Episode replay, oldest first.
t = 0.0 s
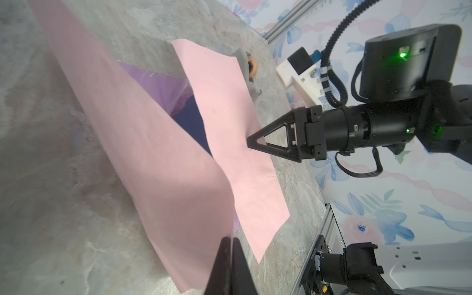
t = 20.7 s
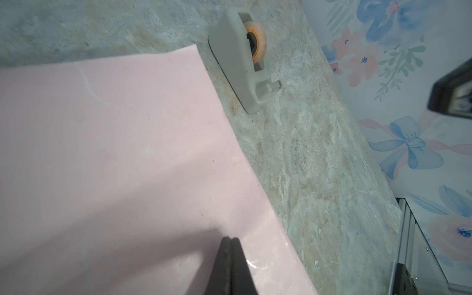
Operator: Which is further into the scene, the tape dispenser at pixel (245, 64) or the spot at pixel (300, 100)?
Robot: The spot at pixel (300, 100).
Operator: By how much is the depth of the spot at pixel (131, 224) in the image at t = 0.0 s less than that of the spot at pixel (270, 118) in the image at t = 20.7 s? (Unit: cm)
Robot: 9 centimetres.
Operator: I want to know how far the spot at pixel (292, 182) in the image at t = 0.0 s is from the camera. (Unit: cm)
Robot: 50 centimetres.
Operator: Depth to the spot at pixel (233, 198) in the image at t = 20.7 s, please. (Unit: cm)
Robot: 10 centimetres.
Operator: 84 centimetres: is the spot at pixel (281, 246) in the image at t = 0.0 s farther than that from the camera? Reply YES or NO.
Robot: NO.
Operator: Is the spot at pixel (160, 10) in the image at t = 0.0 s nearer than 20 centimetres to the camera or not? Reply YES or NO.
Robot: NO.
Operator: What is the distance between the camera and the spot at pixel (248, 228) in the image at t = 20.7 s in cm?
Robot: 10 centimetres.
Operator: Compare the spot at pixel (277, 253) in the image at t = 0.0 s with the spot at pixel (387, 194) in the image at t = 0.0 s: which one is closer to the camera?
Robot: The spot at pixel (277, 253) in the image at t = 0.0 s.
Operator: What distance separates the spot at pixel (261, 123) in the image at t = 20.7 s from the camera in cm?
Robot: 25 centimetres.
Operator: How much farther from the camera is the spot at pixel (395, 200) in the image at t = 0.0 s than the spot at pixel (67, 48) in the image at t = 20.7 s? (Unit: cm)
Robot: 43 centimetres.
